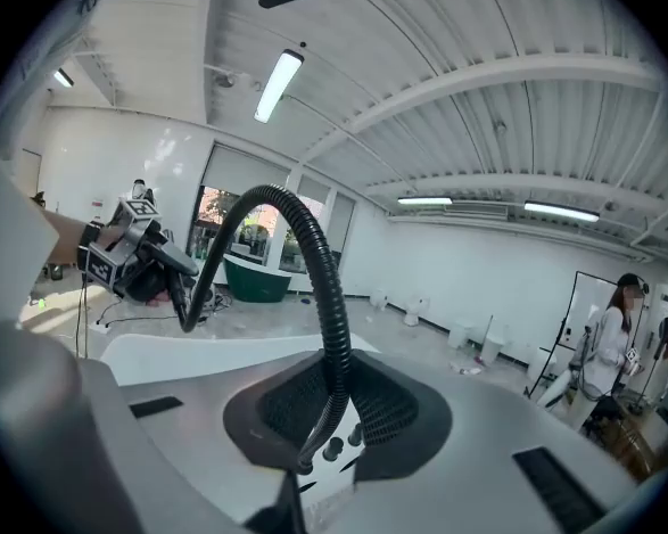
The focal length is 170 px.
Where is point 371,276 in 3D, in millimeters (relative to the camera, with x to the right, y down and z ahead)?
(1126, 275, 5070)

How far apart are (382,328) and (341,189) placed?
325.2 centimetres

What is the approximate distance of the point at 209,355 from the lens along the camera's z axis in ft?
2.373

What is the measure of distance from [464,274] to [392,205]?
2.666m

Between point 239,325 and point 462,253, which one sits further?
point 462,253

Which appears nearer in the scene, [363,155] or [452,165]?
[452,165]

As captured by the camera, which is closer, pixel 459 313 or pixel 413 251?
pixel 459 313

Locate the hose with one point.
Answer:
[321,271]

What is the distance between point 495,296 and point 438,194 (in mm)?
2424

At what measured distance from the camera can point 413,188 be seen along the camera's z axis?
2.911 metres

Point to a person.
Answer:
(610,344)

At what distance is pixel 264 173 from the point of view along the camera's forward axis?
3081 mm

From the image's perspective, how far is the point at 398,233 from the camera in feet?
15.681

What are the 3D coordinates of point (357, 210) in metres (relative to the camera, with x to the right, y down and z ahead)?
(0.618, -1.486, 4.333)

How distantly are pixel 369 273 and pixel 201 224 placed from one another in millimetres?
4285

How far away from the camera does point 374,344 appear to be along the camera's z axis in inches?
94.23

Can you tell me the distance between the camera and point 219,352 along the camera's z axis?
0.755 meters

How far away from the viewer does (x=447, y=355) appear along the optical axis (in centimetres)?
231.0

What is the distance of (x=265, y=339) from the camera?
3.037 feet
